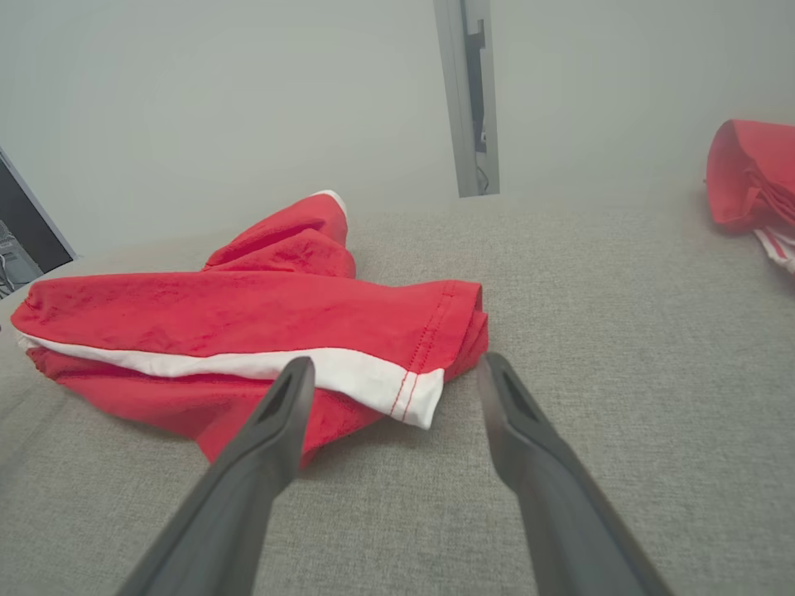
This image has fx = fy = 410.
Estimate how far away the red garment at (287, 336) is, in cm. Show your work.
Actual span ≈ 21.8 cm
Opposite edges: (89, 400), (464, 281)
Span in the image = sqrt((464 - 89)^2 + (400 - 281)^2) = 393 px
Depth = focal length * actual span / span in the image = 410 * 21.8 / 393 = 22.7 cm
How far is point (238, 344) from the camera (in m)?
0.209
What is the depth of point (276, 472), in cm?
8.1
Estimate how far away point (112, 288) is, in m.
0.257
